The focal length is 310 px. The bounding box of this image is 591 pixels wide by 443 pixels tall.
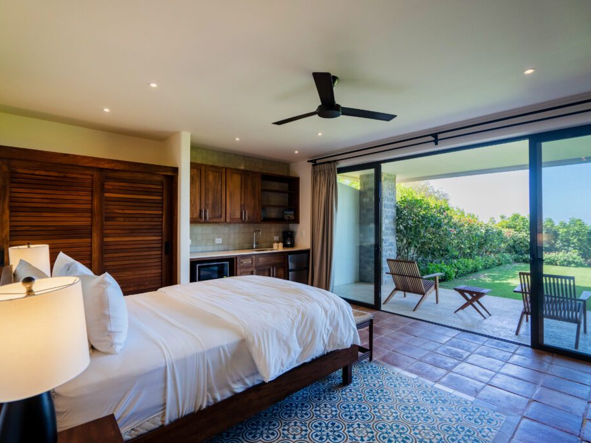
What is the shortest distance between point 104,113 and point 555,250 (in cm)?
518

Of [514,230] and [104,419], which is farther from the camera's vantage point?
[514,230]

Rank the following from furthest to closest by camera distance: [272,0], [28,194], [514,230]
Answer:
[514,230] → [28,194] → [272,0]

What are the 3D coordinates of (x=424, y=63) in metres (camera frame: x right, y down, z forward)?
(1.02, -1.24, 2.39)

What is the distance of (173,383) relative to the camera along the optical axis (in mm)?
1610

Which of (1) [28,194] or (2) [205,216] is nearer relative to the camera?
(1) [28,194]

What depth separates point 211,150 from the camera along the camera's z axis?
5252mm

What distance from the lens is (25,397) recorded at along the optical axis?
87 cm

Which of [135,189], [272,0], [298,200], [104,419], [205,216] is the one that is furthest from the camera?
[298,200]

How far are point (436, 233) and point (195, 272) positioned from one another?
18.7ft

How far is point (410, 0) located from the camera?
1.71 m

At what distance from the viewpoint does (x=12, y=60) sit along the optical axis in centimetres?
245

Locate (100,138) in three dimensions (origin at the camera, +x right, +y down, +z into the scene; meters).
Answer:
(-2.63, -1.12, 4.25)

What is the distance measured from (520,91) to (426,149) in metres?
1.39

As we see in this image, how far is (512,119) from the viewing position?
3358 mm

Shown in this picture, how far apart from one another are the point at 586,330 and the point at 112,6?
15.8ft

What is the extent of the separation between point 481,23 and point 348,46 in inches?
32.9

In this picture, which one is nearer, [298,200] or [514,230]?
[298,200]

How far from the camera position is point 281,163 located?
6.29 meters

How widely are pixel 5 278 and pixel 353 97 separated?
312 cm

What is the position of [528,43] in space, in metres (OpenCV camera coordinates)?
(1.61, -1.23, 2.07)

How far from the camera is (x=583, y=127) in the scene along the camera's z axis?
298 cm

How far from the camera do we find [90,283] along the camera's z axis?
1761 mm
